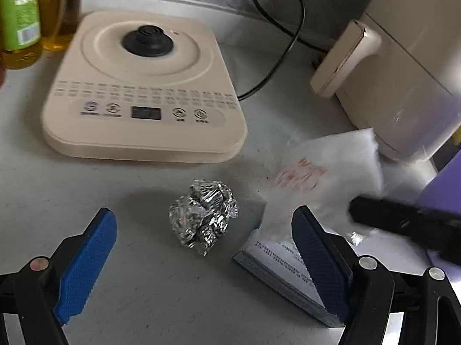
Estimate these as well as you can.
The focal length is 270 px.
**Question:** Suppose a laser rangefinder on the camera measures both. Which reflection returns later, the foil scrap located at (199,217) or the cream appliance located at (141,86)?
**Answer:** the cream appliance

**Question:** Suppose both were swapped for identical balls at the same spots. Which ball would appear larger, the foil scrap located at (199,217) or the cream appliance located at (141,86)?
**Answer:** the foil scrap

